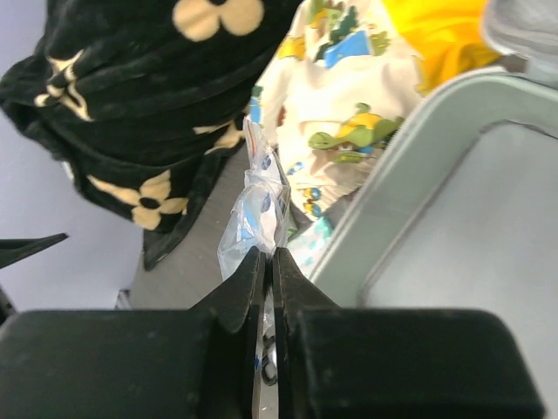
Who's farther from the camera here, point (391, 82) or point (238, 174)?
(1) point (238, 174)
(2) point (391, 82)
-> 1
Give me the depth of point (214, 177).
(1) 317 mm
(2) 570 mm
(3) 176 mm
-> 2
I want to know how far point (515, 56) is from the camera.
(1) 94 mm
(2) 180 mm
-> 2
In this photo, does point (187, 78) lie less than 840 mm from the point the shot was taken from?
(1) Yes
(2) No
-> 1
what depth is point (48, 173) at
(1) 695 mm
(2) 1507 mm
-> 1
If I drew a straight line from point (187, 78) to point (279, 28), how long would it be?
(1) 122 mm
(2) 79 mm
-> 1
